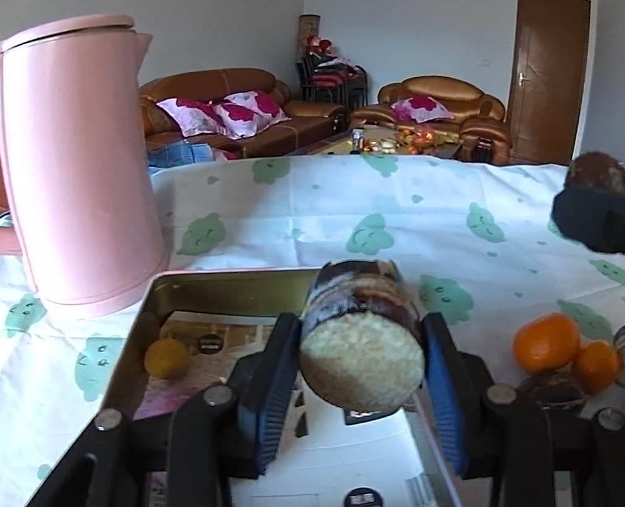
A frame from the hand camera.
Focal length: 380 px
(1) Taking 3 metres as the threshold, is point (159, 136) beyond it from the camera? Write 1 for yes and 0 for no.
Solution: 0
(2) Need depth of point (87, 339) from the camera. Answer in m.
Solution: 0.248 metres
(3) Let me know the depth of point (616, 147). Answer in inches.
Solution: 98.5 inches
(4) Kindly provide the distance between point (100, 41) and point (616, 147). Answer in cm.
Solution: 376.9 centimetres
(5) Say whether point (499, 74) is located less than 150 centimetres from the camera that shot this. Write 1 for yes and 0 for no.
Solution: 0
